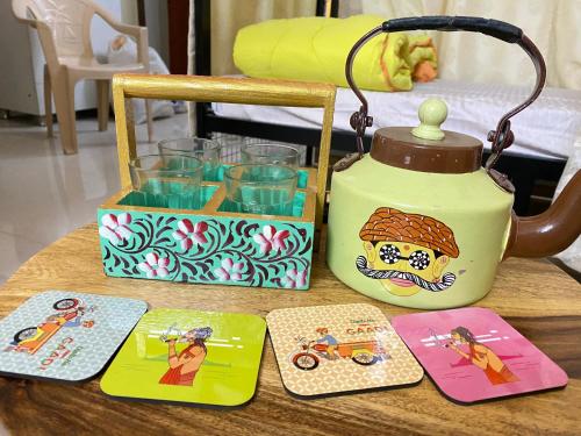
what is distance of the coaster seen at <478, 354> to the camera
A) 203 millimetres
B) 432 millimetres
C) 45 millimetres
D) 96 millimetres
B)
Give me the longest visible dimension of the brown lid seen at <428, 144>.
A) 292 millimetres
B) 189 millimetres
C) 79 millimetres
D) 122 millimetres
C)
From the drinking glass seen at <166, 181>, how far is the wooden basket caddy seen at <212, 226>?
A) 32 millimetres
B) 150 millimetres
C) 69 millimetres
C)
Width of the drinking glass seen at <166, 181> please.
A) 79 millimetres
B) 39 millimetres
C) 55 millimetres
C)
